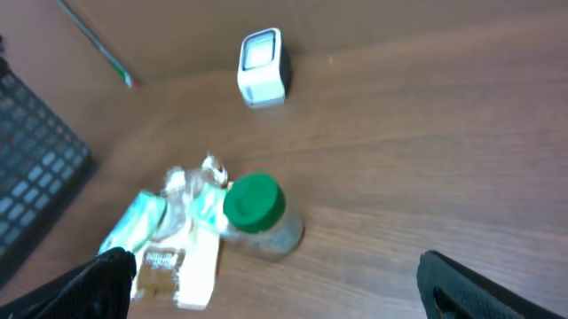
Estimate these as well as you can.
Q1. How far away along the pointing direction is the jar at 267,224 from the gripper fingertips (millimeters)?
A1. 166 millimeters.

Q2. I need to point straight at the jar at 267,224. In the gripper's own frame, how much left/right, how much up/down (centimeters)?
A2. 1.5 centimeters to the left, 11.2 centimeters down.

